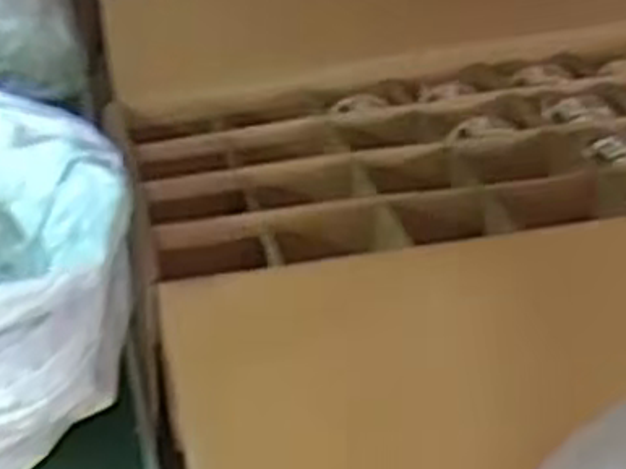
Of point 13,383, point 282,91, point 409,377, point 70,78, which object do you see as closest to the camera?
point 13,383

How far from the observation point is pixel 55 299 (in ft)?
2.81

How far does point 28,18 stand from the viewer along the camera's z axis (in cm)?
143.0

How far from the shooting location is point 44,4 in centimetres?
144.8

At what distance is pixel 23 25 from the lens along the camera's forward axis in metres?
1.43

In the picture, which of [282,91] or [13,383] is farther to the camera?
[282,91]

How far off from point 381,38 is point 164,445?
0.83 meters

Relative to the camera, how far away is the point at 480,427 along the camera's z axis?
0.99 metres

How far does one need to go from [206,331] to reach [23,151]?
0.25 metres

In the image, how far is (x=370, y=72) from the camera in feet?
4.63

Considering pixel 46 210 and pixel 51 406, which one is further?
pixel 46 210

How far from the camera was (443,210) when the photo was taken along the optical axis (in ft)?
3.51

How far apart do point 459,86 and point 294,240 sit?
16.81 inches

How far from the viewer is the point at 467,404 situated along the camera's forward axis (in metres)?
0.98

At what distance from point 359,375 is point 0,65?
2.504ft

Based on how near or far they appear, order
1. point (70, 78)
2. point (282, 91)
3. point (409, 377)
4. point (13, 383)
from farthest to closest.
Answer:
point (70, 78) > point (282, 91) > point (409, 377) > point (13, 383)

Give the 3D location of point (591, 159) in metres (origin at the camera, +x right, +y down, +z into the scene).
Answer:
(0.279, -0.074, 1.168)

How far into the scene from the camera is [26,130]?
102.1 cm

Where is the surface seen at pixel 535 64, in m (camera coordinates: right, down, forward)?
(0.270, -0.205, 1.419)

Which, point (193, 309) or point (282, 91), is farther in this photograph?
point (282, 91)

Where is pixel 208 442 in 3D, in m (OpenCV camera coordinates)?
(-0.091, 0.180, 0.979)

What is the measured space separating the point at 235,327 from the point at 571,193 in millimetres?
360

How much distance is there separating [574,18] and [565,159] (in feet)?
1.81
